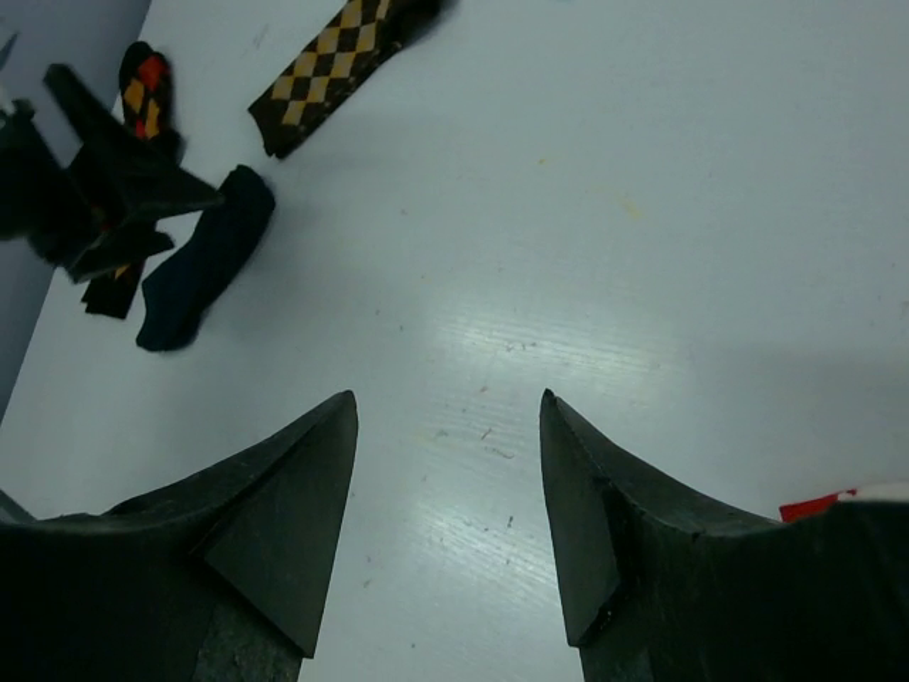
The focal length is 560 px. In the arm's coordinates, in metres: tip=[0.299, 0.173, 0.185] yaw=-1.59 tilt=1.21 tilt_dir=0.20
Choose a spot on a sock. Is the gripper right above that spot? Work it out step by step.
Sock: at (191, 280)
Going straight down, the gripper lands at: (625, 450)
Gap right in the image ≈ -0.370 m
Gap up in the image ≈ 0.159 m
Image right, in the arm's axes = (cos(yaw), sin(yaw)) = (cos(-1.59), sin(-1.59)) = (-0.019, -1.000)
Image up, in the arm's axes = (-sin(yaw), cos(yaw)) = (1.000, -0.019)
Move = gap right · image right + gap up · image up = -0.370 · (-0.019, -1.000) + 0.159 · (1.000, -0.019) = (0.166, 0.367) m
New position = tip + move = (0.299, 0.173) + (0.166, 0.367) = (0.465, 0.540) m
Length of the move = √(0.166² + 0.367²) = 0.403 m
Lined up (within 0.02 m)? 0.403 ≥ 0.02, so no
